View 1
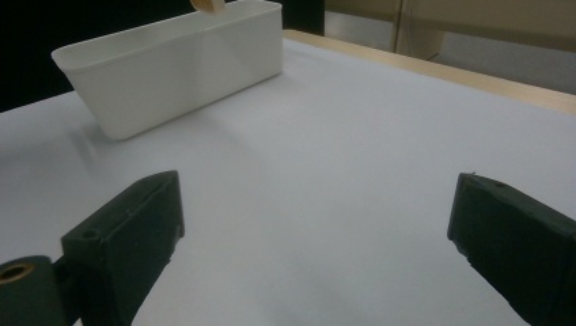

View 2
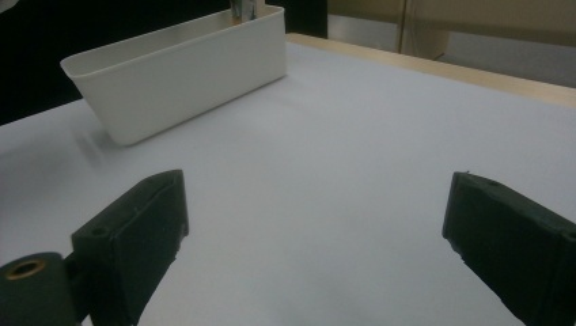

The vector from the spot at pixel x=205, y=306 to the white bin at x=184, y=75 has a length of 26.6 centimetres.
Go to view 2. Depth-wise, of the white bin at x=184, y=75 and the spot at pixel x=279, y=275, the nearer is the spot at pixel x=279, y=275.
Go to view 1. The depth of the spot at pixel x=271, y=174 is 28.7 centimetres.
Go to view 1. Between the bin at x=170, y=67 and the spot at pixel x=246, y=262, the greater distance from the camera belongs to the bin at x=170, y=67.
